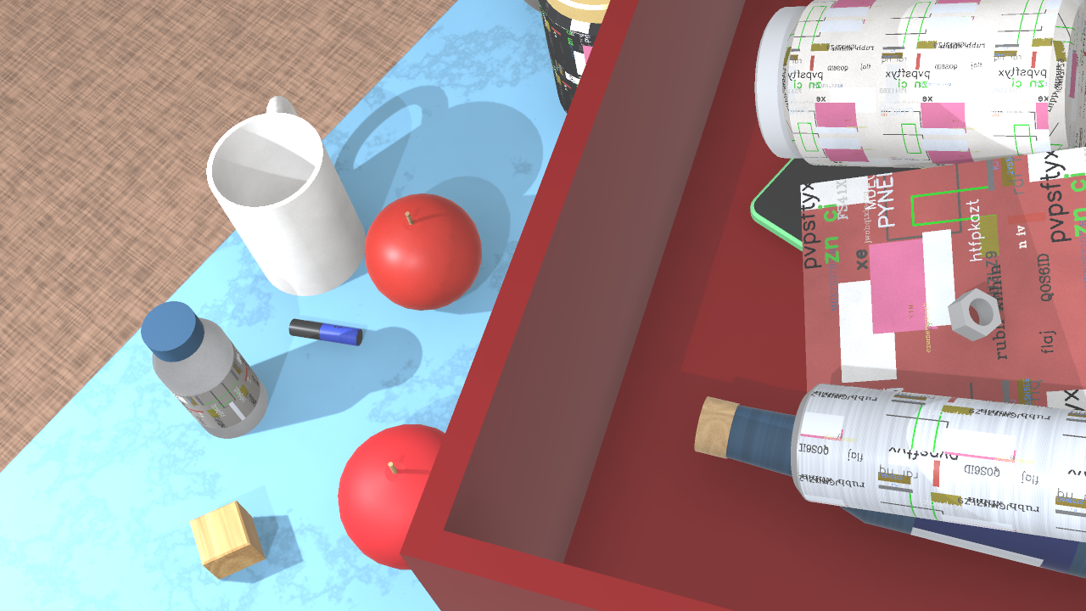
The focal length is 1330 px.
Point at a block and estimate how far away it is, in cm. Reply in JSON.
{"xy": [226, 540], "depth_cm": 72.2}
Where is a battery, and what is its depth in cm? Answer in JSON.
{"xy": [326, 332], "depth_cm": 79.7}
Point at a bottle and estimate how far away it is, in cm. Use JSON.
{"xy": [204, 370], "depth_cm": 71.9}
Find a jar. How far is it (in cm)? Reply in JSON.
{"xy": [922, 81], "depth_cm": 62.7}
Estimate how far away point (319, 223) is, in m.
0.77
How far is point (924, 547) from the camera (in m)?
0.69
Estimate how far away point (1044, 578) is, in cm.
67.6
